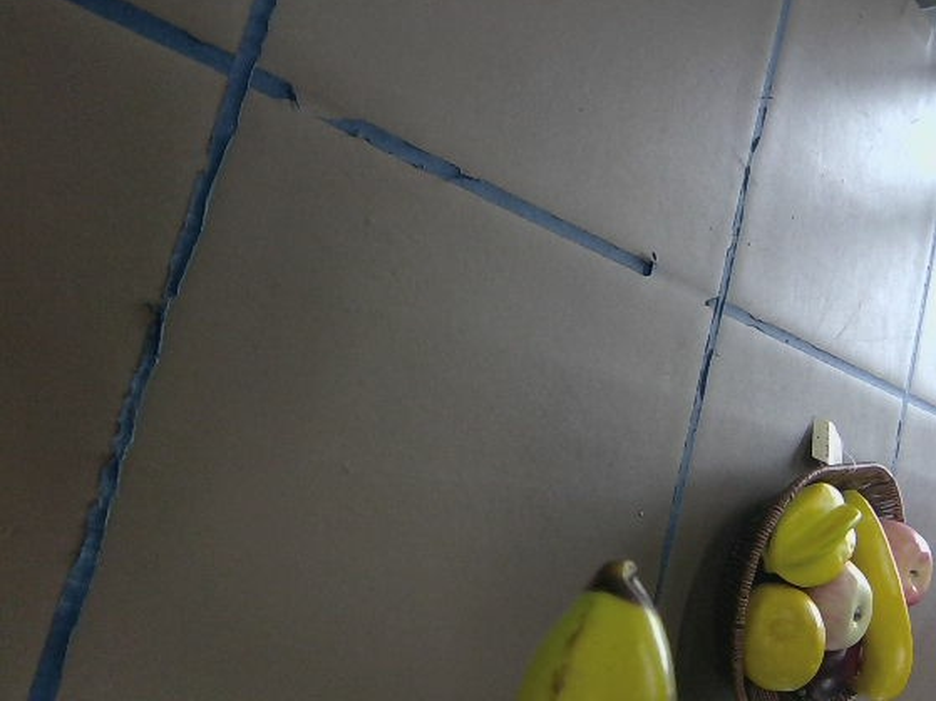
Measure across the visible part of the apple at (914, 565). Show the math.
Physical span ≈ 6.9 cm
Endpoints: (901, 522), (924, 594)
Span in the image = √((924 − 901)² + (594 − 522)²) = 76 px
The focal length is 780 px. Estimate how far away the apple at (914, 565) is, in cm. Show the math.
Depth = focal length × physical span / span in the image = 780 × 6.9 / 76 = 70.8 cm
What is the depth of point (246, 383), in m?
0.351
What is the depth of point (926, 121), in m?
0.866
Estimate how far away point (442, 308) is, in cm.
42.3
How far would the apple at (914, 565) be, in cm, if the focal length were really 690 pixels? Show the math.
Depth = focal length × physical span / span in the image = 690 × 6.9 / 76 = 62.6 cm
